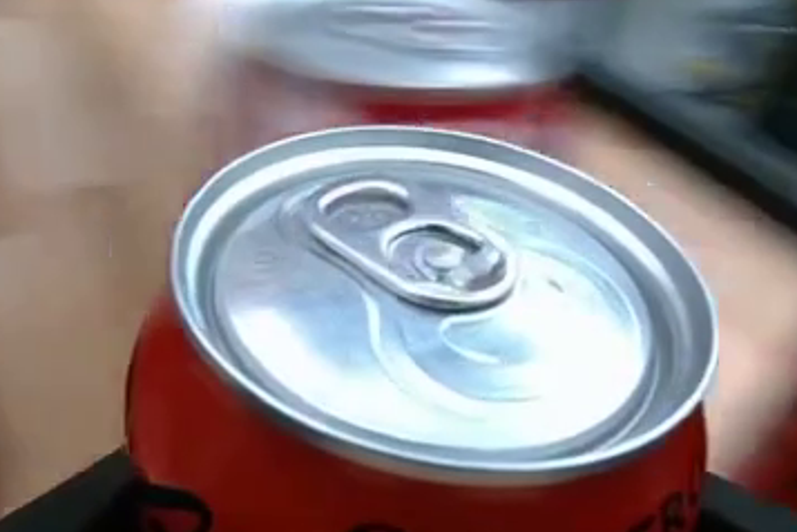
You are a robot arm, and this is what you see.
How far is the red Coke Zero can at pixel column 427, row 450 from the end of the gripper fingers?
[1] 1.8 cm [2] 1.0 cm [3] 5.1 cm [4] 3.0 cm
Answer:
[3]
